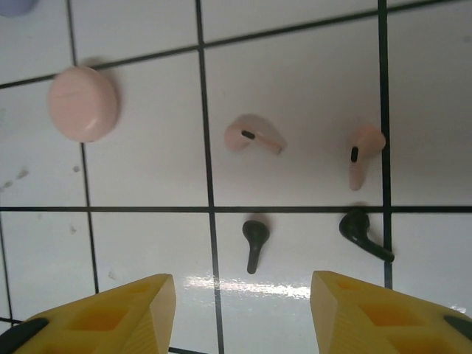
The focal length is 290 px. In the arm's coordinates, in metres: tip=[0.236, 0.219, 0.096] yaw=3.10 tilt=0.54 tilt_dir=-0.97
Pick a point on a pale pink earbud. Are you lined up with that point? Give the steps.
Pale pink earbud: pixel (367, 140)
Spot straight below the gripper: (288, 233)
Error right in the picture ≈ 0.041 m
Error up in the picture ≈ 0.051 m
Picture right, in the arm's axes = (cos(yaw), sin(yaw)) = (cos(3.10), sin(3.10)) = (-0.999, 0.042)
Picture up, in the arm's axes = (-sin(yaw), cos(yaw)) = (-0.042, -0.999)
Move = error right * picture right + error up * picture up = 0.041 * (-0.999, 0.042) + 0.051 * (-0.042, -0.999) = (-0.043, -0.049) m
Goal = tip + move = (0.236, 0.219) + (-0.043, -0.049) = (0.193, 0.170) m
Length of the move = sqrt((-0.043)^2 + (-0.049)^2) = 0.065 m
Lined up (within 0.02 m)? 0.065 >= 0.02, so no
